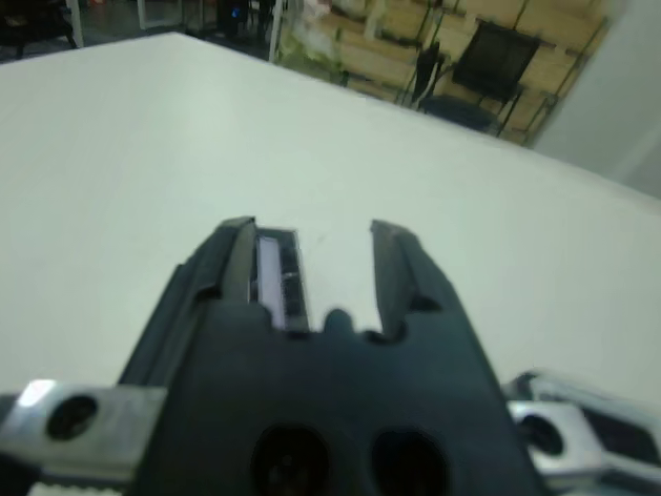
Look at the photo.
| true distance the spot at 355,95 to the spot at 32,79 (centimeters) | 49.9 |
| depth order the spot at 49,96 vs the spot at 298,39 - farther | spot at 298,39 |
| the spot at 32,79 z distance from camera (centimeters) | 34.7 |
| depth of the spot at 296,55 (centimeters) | 208.0 |
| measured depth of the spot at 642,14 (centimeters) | 170.5 |
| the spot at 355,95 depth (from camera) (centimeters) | 61.5 |
